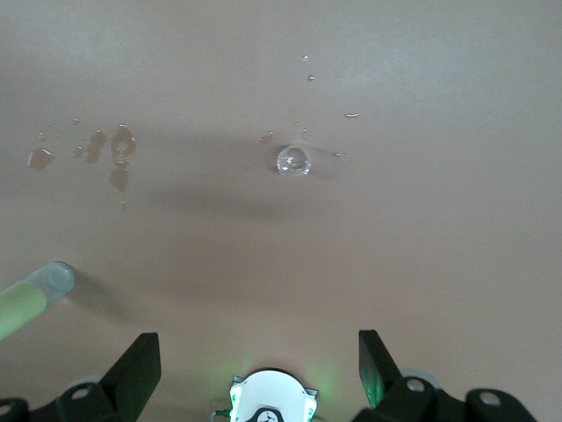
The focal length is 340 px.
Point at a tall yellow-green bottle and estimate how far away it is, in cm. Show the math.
Position in the image: (31, 298)
Edge pixels: (19, 281), (41, 313)
Span in the image = sqrt((41 - 19)^2 + (313 - 281)^2) = 39 px
Physical span ≈ 7.3 cm
Distance from the camera = focal length * physical span / span in the image = 340 * 7.3 / 39 = 63.6 cm
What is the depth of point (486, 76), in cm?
51.0
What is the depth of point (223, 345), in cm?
72.3
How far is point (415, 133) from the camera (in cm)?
54.8
